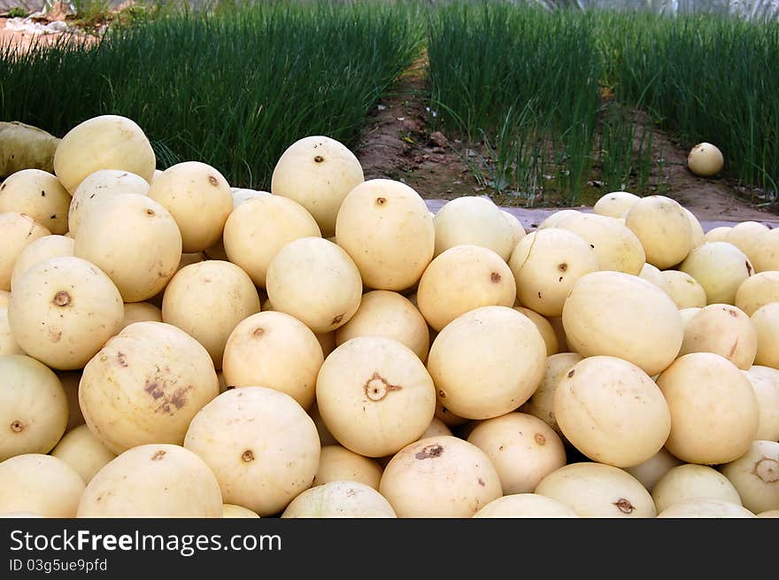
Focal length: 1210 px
By my estimate, the point at [98, 407] is 146 cm from the camera.
From where the picture was taken, the point at [497, 290] is about 166 cm away.
From the viewpoint of this photo, the point at [57, 315] is 151 cm away.
The camera sees the pale yellow fruit seen at [153, 486] at a depth of 126 cm.
The camera is separated from the point at [336, 307] by 163 cm.
The vector from the pale yellow fruit seen at [153, 486] to the point at [98, 407] has a length of 24 cm.
Straight-line distance, the point at [57, 315] to the point at [336, 307]: 36 cm.
